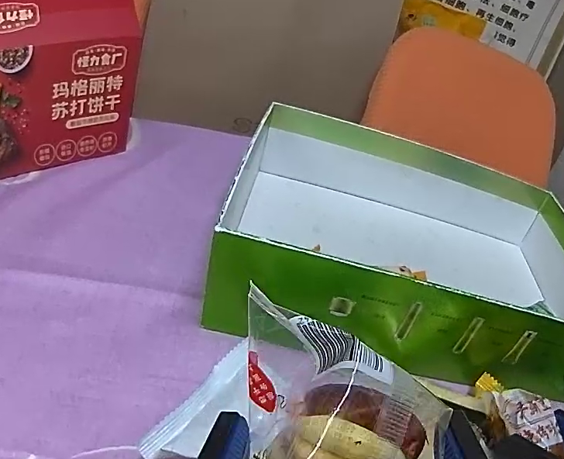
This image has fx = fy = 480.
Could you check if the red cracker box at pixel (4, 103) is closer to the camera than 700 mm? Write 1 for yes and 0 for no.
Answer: 1
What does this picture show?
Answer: A gripper's view of a purple-covered table with an open green box, a red box and a clear package of food up close.
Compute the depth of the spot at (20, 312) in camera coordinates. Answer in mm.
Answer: From the lens, the spot at (20, 312) is about 245 mm away.
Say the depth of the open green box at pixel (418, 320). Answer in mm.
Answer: The estimated depth of the open green box at pixel (418, 320) from the camera is 247 mm.
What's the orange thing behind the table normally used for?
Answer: It's a chair, used for sitting on.
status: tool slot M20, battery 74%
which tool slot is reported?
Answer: The reported tool slot is M20.
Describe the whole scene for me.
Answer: A table with a purple cover holds a red box with Chinese text at the left and an open green box with a white interior, nearly empty apart from a few scraps. In front, a clear plastic package with a barcode and brown and yellowish food inside sits between dark gripper tips, with other wrappers nearby. An orange chair back is visible behind the table.
